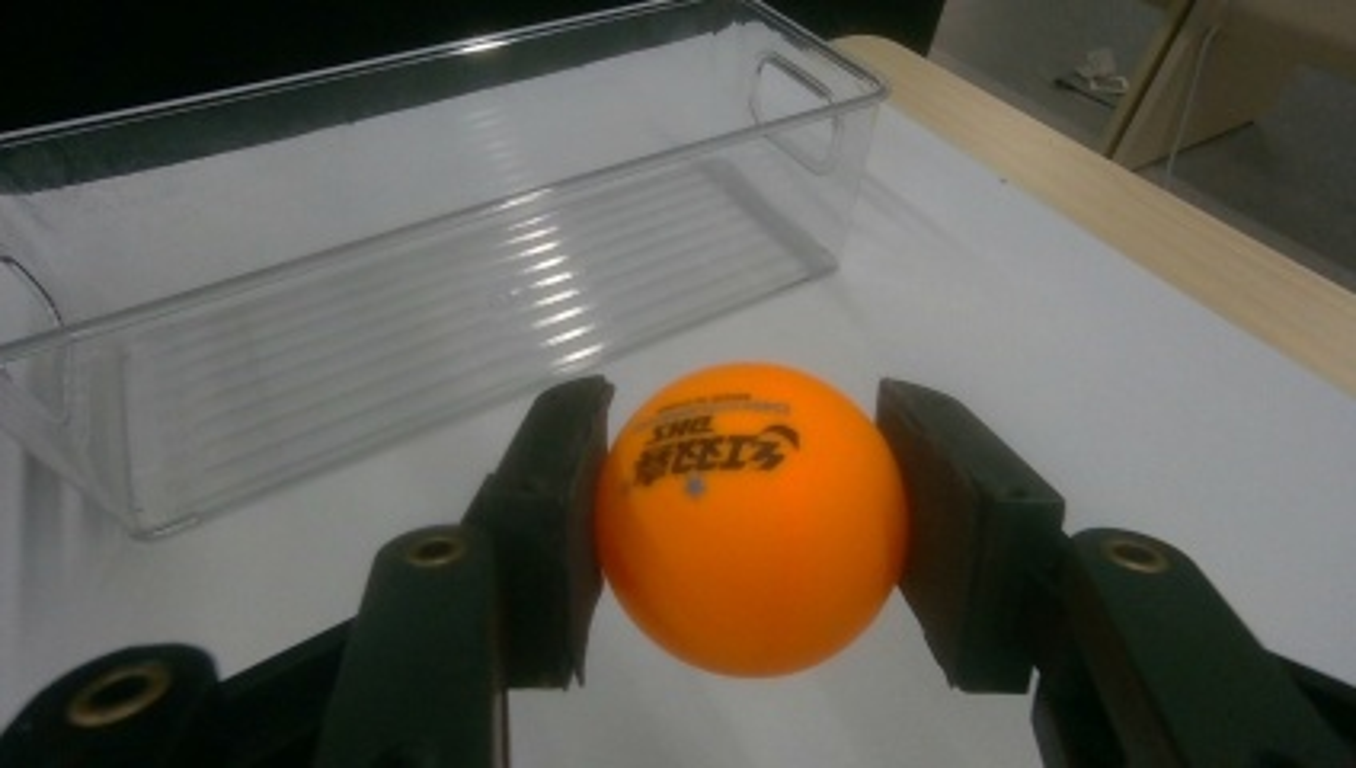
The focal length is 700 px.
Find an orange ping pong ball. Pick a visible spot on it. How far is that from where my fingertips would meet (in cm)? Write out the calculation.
Where the fingertips would meet: pixel (731, 424), depth ≈ 11.2 cm
Orange ping pong ball: pixel (749, 516), depth ≈ 7.3 cm
Ahead = object depth − fingertip depth = 7.3 − 11.2 = -3.9 cm
Right of the fingertips ≈ -0.1 cm
Down from the fingertips ≈ 0.7 cm
Total distance = √(ahead² + right² + down²) = √((-3.9)² + (-0.1)² + 0.7²) = 4.0 cm
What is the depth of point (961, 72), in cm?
188.8
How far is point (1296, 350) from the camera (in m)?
0.283
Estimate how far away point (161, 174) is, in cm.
21.7
